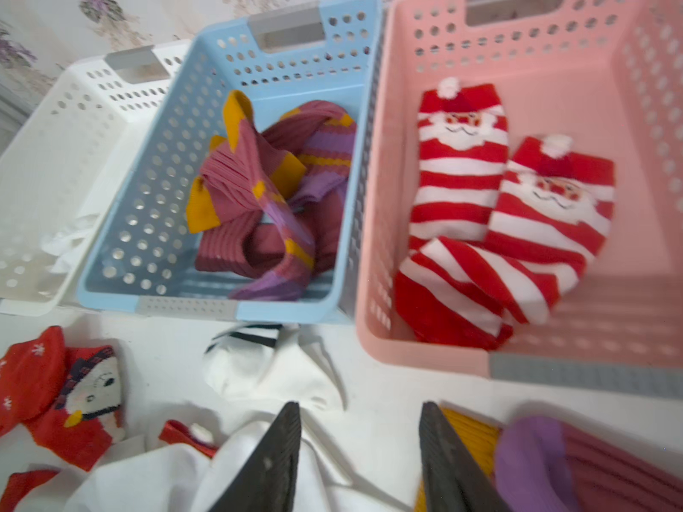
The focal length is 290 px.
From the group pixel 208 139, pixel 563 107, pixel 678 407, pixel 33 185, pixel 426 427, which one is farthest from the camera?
pixel 33 185

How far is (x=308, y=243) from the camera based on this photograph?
0.771ft

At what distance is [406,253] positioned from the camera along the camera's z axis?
0.25 meters

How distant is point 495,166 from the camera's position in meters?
0.24

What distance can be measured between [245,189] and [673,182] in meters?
0.34

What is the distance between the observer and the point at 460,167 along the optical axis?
248 millimetres

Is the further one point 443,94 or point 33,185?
point 33,185

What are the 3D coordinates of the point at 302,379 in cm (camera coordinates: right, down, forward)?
(-2.9, 8.8, 22.1)

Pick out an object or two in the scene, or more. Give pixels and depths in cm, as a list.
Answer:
- pink basket (673,177): 19.0 cm
- blue basket (154,177): 27.9 cm

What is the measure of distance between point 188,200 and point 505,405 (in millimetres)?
334

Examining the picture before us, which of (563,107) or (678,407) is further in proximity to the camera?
(563,107)

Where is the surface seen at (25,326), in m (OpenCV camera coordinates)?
(-0.363, 0.076, 0.349)

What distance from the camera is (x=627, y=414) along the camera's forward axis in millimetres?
169

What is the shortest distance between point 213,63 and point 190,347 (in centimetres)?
29.8

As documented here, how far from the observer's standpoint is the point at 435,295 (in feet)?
0.67

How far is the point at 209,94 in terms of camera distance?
1.109 ft

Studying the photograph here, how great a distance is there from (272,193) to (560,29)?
291mm

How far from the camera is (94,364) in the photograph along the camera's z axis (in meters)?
0.27
